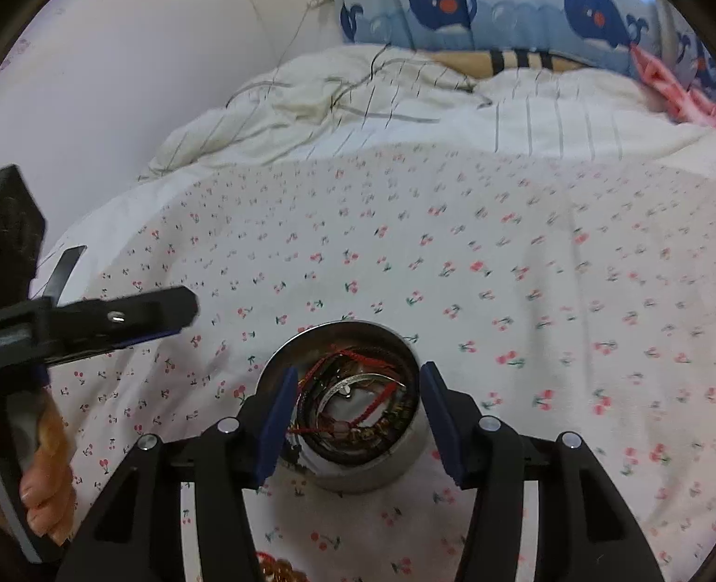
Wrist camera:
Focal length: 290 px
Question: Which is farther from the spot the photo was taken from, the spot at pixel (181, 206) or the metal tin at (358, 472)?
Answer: the spot at pixel (181, 206)

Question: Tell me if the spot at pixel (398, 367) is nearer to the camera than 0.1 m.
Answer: no

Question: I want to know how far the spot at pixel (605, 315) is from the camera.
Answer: 15 cm

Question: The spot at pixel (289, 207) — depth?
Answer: 39 cm

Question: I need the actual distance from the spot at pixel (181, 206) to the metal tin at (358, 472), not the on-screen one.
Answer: 46 cm

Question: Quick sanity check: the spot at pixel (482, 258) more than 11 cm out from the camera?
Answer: yes

